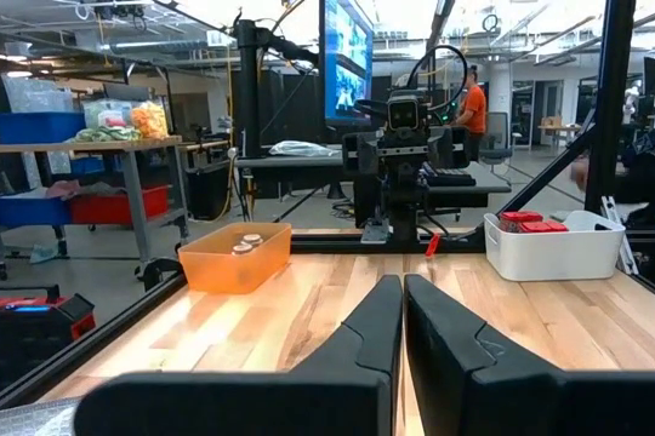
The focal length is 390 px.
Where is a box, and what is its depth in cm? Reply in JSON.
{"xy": [221, 273], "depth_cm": 61.3}
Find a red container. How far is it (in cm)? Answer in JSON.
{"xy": [94, 210], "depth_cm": 312.1}
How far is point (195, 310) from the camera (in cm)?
56.7
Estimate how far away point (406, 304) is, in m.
0.09
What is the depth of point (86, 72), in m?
4.60
